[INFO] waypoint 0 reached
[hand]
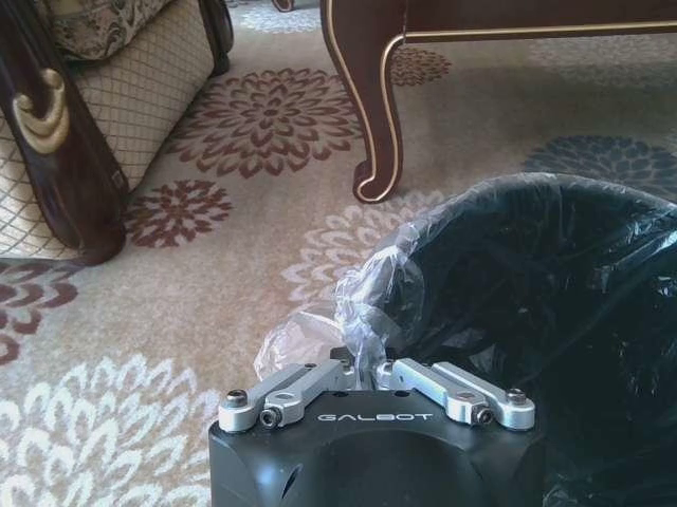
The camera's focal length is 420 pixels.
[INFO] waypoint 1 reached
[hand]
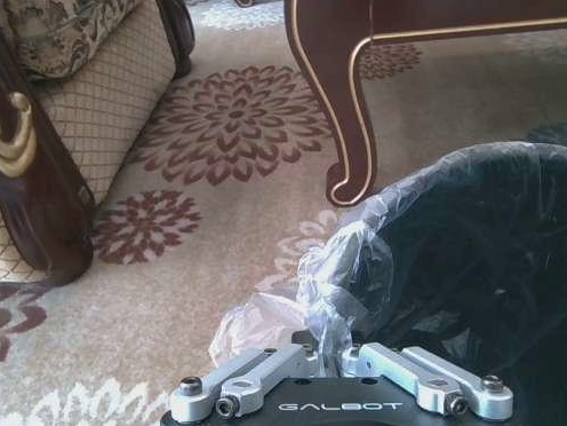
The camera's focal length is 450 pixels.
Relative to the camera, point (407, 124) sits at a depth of 104.9 centimeters.
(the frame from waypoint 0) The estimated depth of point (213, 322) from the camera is 65.9 centimeters.
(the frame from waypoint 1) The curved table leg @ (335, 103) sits 72.8 centimeters from the camera.
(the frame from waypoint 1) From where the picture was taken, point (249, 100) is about 124.9 centimeters away.
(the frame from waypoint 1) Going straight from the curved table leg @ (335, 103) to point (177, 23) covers 79.6 centimeters.
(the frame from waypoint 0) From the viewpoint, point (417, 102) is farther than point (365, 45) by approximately 49.7 centimeters.
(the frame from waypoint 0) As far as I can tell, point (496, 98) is 111.0 centimeters from the camera.
